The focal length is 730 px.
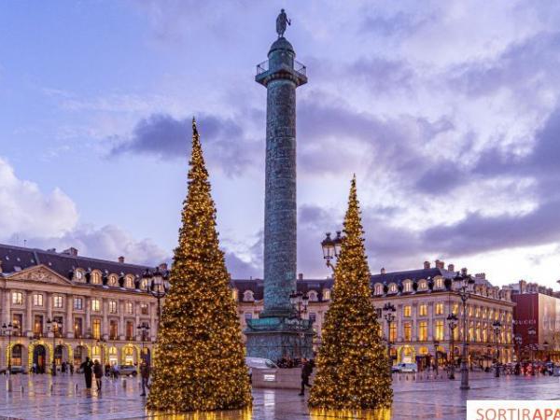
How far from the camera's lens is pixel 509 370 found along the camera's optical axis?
6219 centimetres

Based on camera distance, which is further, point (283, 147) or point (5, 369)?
point (5, 369)

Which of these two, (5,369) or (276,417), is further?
(5,369)

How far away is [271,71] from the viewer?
121ft

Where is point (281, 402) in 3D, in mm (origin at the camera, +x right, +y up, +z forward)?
(43, -5906, 22437)

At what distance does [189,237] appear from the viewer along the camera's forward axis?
62.0 ft

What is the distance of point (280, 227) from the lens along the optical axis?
35500mm

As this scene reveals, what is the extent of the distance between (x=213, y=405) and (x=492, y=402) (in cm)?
1278

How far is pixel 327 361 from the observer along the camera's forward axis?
1952 cm

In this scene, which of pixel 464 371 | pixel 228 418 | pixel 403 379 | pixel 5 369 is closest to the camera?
pixel 228 418

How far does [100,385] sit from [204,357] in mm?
14206

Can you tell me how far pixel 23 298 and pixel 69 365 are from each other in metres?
15.3

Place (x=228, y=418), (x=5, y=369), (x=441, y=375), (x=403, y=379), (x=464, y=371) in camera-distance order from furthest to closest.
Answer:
(x=5, y=369) → (x=441, y=375) → (x=403, y=379) → (x=464, y=371) → (x=228, y=418)

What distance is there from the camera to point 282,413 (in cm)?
1881

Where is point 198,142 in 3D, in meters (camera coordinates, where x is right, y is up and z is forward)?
(-2.19, 1.82, 19.66)

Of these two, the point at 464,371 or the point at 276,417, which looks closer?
the point at 276,417

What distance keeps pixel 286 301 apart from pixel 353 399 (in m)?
16.5

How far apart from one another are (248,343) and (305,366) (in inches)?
445

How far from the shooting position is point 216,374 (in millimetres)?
18469

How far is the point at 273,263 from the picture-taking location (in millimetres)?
35687

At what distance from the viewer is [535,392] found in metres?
30.6

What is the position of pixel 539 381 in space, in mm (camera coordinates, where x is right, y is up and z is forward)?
(15729, -10401, 44469)

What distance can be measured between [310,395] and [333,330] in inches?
76.4
